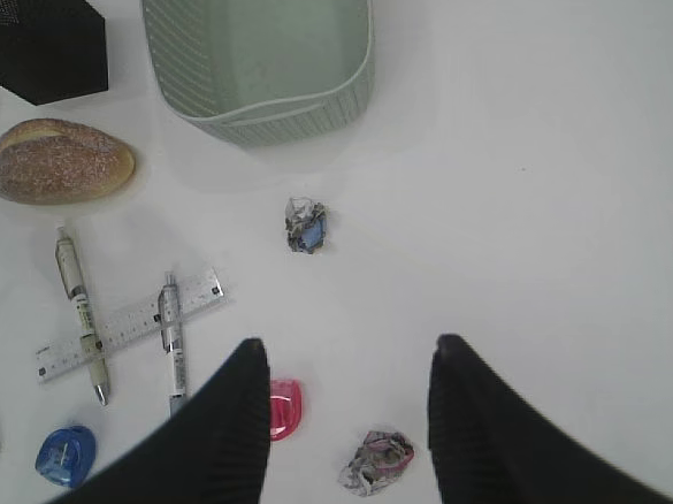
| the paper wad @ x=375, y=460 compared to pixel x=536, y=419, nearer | pixel x=536, y=419 |
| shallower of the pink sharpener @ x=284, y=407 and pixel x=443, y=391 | pixel x=443, y=391 |
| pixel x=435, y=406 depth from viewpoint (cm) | 11.2 |
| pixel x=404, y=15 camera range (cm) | 45.7 |
